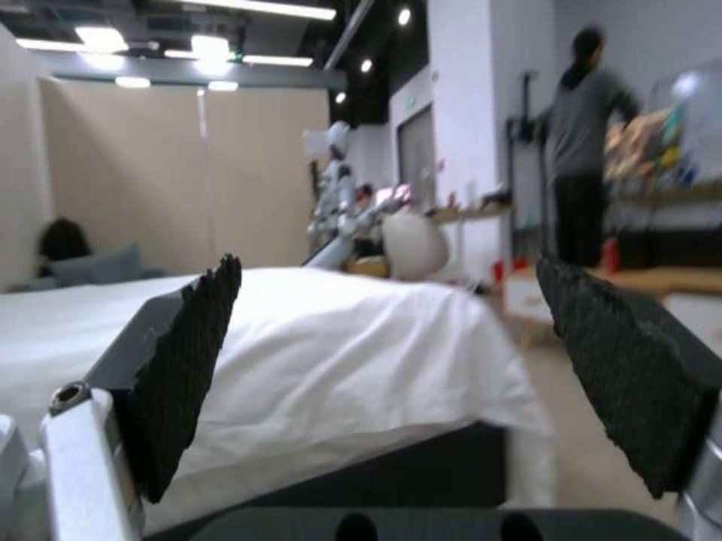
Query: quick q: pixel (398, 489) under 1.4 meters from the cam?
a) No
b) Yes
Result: b) Yes
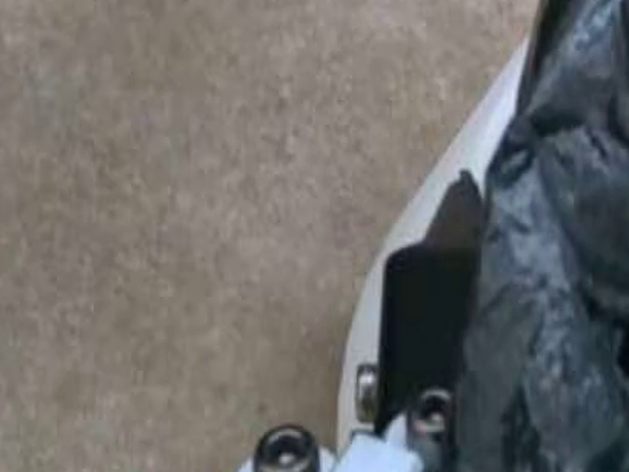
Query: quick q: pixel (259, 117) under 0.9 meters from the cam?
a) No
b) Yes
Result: b) Yes
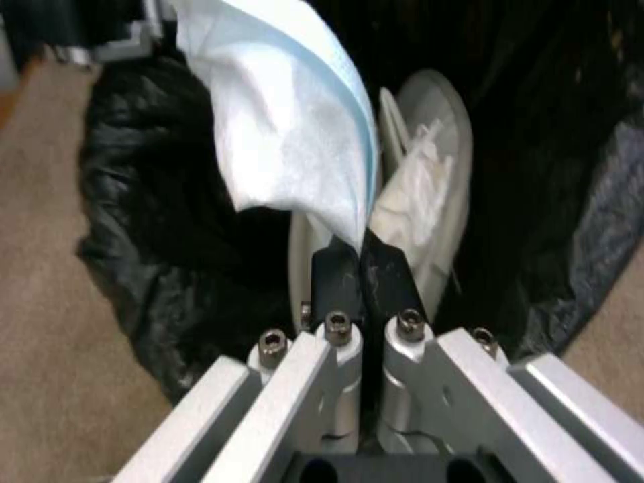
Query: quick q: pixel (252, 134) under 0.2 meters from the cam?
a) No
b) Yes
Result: b) Yes
